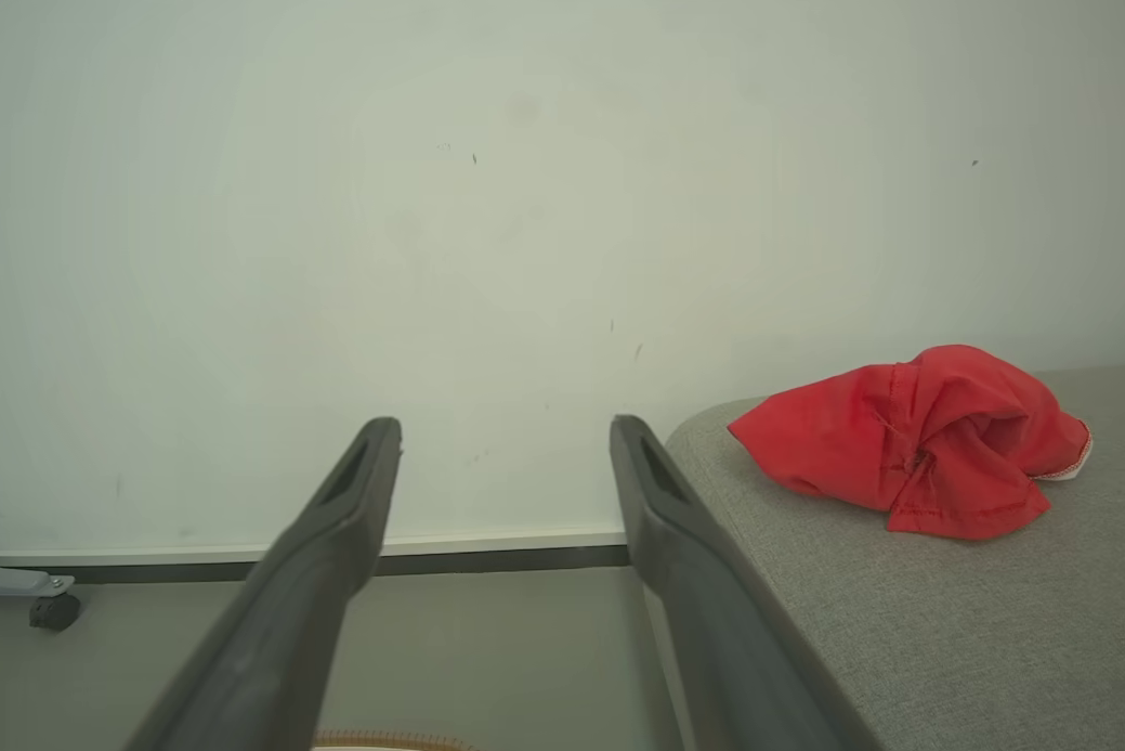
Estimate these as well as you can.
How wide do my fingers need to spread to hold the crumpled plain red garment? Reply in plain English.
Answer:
It measures about 0.11m.
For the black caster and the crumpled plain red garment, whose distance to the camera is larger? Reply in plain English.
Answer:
That's the black caster.
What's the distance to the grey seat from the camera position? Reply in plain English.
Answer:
0.27m, roughly.
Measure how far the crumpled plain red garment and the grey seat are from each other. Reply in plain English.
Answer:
Straight line: 0.10m.
